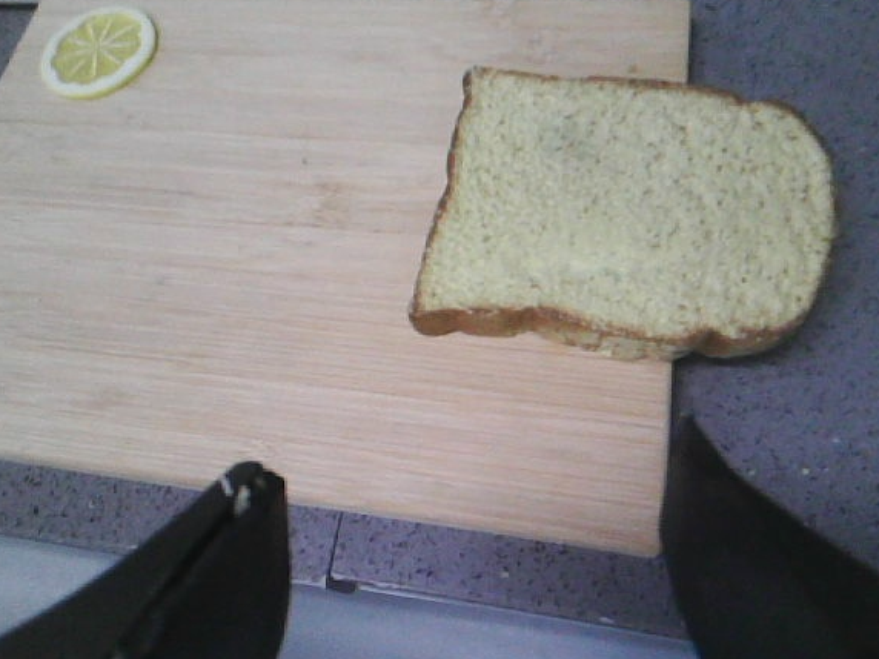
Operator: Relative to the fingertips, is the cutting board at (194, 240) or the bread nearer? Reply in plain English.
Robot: That's the bread.
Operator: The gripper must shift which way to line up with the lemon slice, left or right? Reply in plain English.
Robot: I'm going with left.
